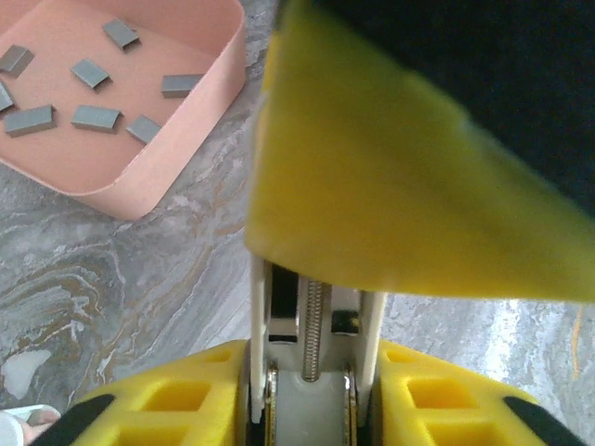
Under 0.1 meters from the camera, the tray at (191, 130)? no
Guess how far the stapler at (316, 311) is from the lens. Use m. It's about 0.065 meters away.
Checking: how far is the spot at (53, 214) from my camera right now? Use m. That's 0.192 meters.
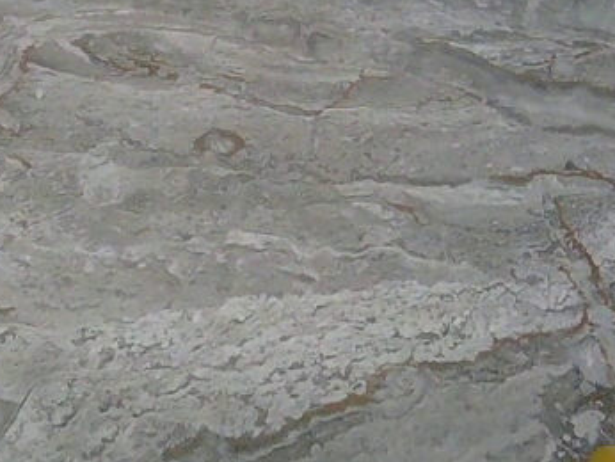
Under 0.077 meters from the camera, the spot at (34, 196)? no
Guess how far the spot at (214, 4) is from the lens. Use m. It's about 0.246 meters away.
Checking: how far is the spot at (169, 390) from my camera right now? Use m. That's 0.157 meters.
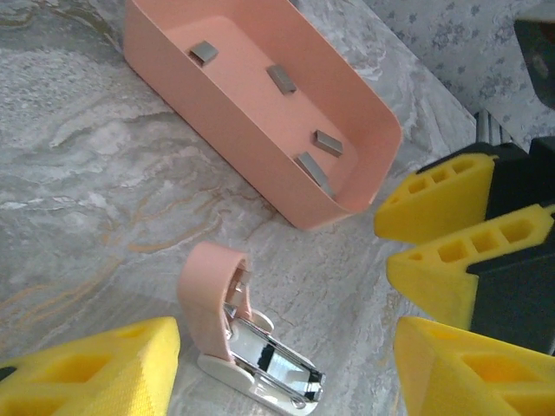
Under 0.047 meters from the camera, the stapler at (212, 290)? no
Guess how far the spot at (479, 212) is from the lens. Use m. It's about 0.173 meters away.
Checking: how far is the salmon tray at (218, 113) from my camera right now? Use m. That's 0.185 meters.
